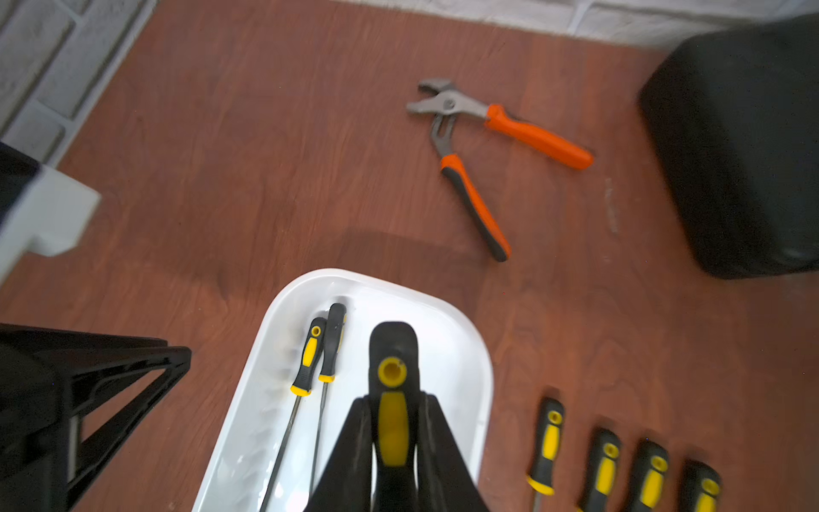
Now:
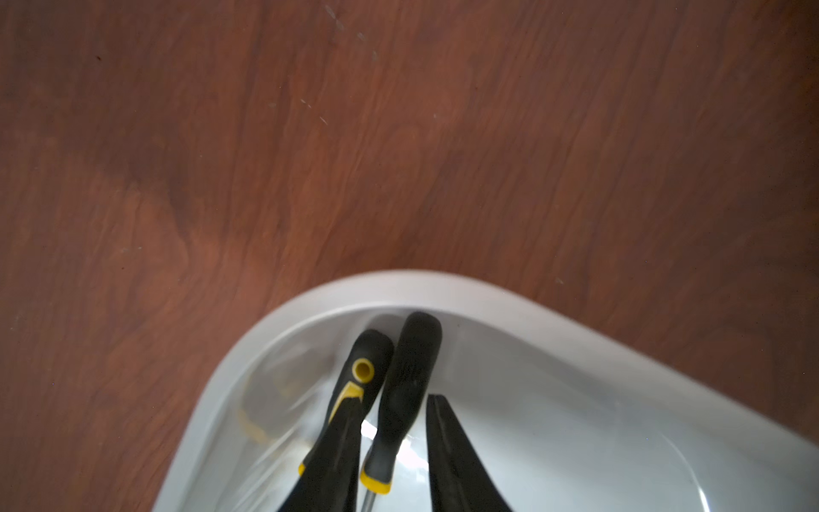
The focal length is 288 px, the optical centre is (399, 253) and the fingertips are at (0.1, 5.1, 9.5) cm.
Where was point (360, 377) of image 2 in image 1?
[315, 334]
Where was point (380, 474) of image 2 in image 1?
[327, 372]
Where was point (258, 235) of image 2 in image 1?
[264, 290]
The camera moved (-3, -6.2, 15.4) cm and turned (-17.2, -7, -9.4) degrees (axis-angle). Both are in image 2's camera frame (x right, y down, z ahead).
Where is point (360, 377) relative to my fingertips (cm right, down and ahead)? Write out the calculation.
Match in image 1: (315, 334)
Lens distortion: small
Corrected for the turn = (315, 334) rotated by (17.2, 7, 9.4) degrees = (350, 234)
Parallax in y = 234 − 377 = -143 px
Pixels from centre = 234 − 253 = -19 px
Depth = (focal length × move down − pixels from centre × move ahead) ÷ parallax = (288 × (-6.2) − (-19) × 15.4) ÷ (-143) = (-1785.6 − (-292.6)) ÷ (-143) = -1493 ÷ (-143) = 10.4 cm
Right of the camera ≈ -1.4 cm
Down from the camera ≈ 4.3 cm
Offset = (right, down, depth) − fingertips = (-1.4, 4.3, 10.4) − (0.1, 5.1, 9.5) = (-1.5, -0.8, 0.9) cm
Would the fingertips close on that exact spot? maybe
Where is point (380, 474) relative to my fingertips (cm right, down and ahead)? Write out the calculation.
Match in image 1: (327, 372)
Lens distortion: small
Corrected for the turn = (327, 372) rotated by (17.2, 7, 9.4) degrees = (357, 269)
Parallax in y = 269 − 474 = -205 px
Pixels from centre = 269 − 253 = 16 px
Depth = (focal length × move down − pixels from centre × move ahead) ÷ parallax = (288 × (-6.2) − 16 × 15.4) ÷ (-205) = (-1785.6 − 246.4) ÷ (-205) = -2032 ÷ (-205) = 9.9 cm
Right of the camera ≈ -0.6 cm
Down from the camera ≈ 7.2 cm
Offset = (right, down, depth) − fingertips = (-0.6, 7.2, 9.9) − (0.1, 5.1, 9.5) = (-0.7, 2.1, 0.4) cm
Would the fingertips close on that exact spot? no
